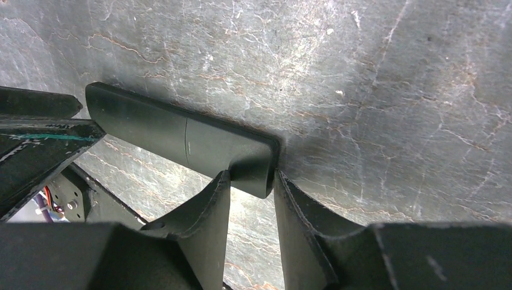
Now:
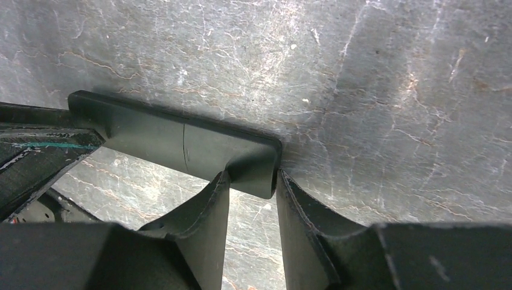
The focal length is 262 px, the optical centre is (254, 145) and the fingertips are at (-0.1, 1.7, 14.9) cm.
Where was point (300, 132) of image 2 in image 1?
[330, 126]
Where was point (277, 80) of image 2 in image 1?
[309, 69]
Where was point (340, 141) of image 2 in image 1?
[375, 139]
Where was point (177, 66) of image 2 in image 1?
[203, 51]
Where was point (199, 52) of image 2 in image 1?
[226, 36]
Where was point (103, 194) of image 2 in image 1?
[127, 177]
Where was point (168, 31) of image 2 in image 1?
[195, 13]
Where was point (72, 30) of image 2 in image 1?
[101, 12]
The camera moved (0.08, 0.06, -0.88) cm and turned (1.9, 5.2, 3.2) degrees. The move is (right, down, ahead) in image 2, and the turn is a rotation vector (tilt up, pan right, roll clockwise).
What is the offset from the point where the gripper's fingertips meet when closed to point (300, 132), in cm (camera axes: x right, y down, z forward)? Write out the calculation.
In image 1: (330, 126)
Lens distortion: small
Without the rotation = (330, 126) rotated by (-1.9, -5.2, -3.2) degrees = (304, 132)
Parallax in x = 304 - 300 = 4 px, too small to triangulate
Estimated depth: about 13.7 cm
Right of the camera = (x - centre x) * depth / focal length = (300 - 254) * 13.7 / 262 = 2.4 cm
Down from the camera = (y - centre y) * depth / focal length = (132 - 145) * 13.7 / 262 = -0.7 cm
From the fingertips = (right, down, depth) - fingertips = (2.4, -0.7, 13.7) - (-0.1, 1.7, 14.9) = (2.5, -2.4, -1.2) cm
Is that point where the fingertips would close? no
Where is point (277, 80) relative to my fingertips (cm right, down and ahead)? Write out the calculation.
In image 1: (309, 69)
Lens distortion: small
Without the rotation = (309, 69) rotated by (-1.9, -5.2, -3.2) degrees = (280, 77)
Parallax in x = 280 - 277 = 3 px, too small to triangulate
Estimated depth: about 13.1 cm
Right of the camera = (x - centre x) * depth / focal length = (277 - 254) * 13.1 / 262 = 1.2 cm
Down from the camera = (y - centre y) * depth / focal length = (80 - 145) * 13.1 / 262 = -3.2 cm
From the fingertips = (right, down, depth) - fingertips = (1.2, -3.2, 13.1) - (-0.1, 1.7, 14.9) = (1.3, -4.9, -1.8) cm
Is that point where the fingertips would close? no
